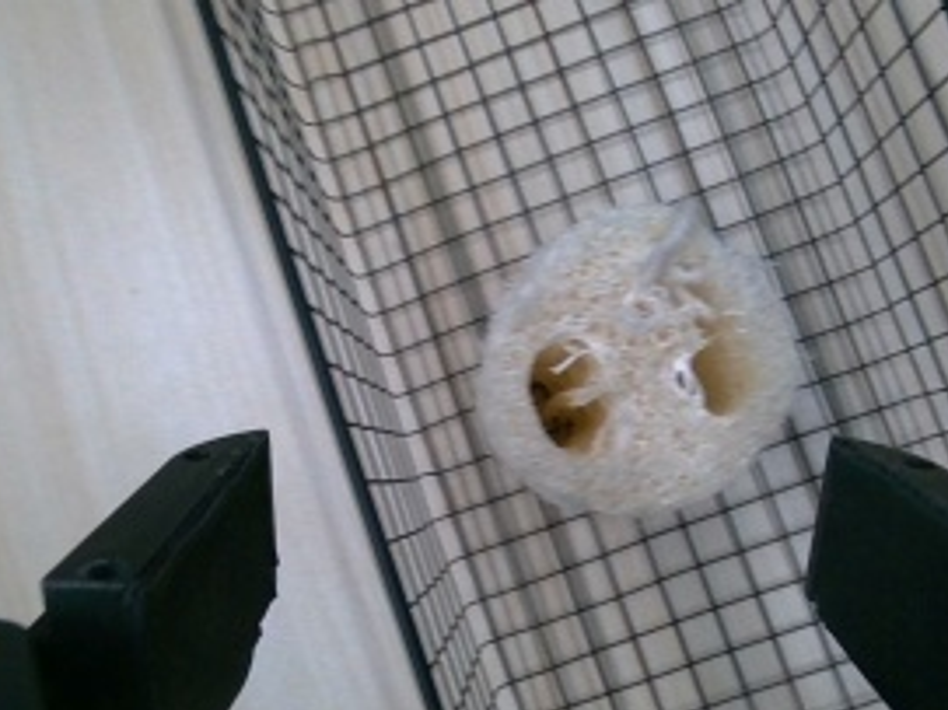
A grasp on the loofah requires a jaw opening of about 6 cm.
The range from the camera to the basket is 22 cm.
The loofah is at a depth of 15 cm.
